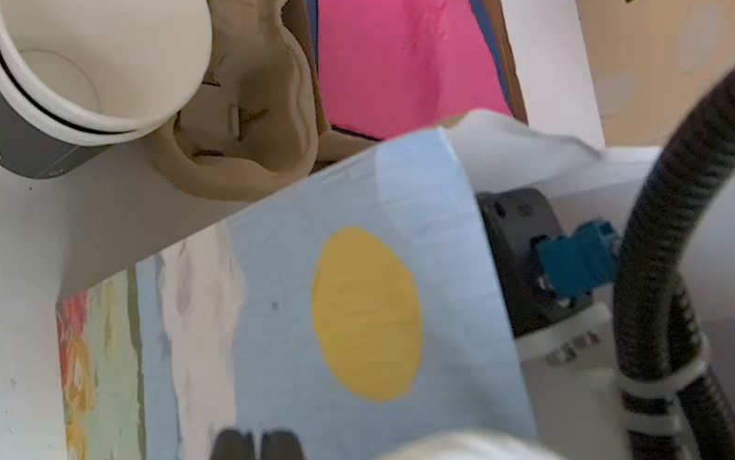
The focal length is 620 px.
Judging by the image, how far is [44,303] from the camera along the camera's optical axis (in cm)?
30.0

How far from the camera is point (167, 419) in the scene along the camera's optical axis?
8.14 inches

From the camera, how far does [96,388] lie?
0.260 m

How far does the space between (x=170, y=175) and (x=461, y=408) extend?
0.228 meters

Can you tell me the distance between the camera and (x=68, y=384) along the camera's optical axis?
0.293m

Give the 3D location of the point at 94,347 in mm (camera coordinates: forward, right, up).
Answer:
(261, -117, -46)

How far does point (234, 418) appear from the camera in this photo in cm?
17.5

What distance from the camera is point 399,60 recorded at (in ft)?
1.438

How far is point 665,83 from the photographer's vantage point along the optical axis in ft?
2.450

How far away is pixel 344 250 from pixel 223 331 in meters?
0.054

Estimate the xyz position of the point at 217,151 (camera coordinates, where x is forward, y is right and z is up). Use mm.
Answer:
(361, -91, 44)

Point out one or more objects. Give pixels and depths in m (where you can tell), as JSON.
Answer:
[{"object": "white handle", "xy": [452, 452]}, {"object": "pink napkin", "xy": [394, 3], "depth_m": 0.447}]

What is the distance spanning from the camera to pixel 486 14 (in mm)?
502
